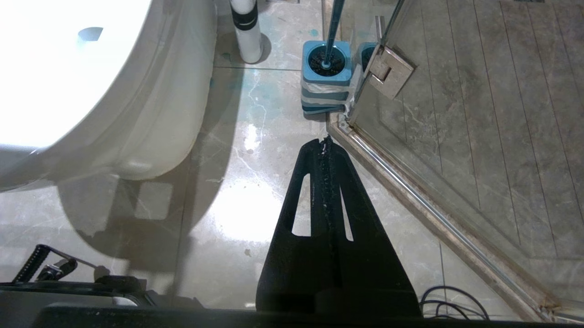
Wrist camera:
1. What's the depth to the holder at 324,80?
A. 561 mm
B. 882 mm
A. 561 mm
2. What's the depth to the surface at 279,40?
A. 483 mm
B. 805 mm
B. 805 mm
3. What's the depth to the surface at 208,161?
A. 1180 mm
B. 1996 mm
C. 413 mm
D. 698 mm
D. 698 mm
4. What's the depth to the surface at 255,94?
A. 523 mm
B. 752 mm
B. 752 mm
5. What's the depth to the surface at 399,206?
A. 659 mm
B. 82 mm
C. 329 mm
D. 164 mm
A. 659 mm
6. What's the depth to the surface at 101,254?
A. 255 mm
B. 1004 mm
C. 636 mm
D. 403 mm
C. 636 mm
